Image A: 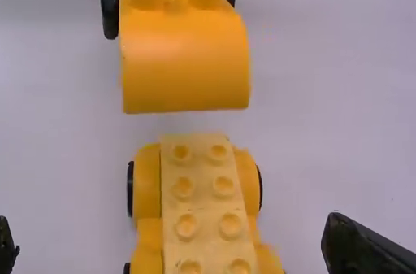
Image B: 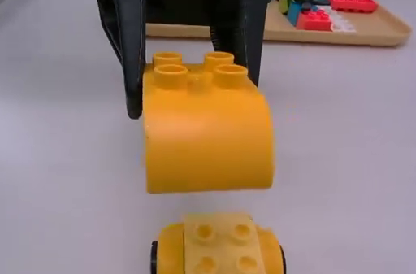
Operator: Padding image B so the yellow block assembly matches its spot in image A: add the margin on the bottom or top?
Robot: bottom
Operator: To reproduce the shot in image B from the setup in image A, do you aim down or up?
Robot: up
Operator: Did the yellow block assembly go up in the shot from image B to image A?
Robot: yes
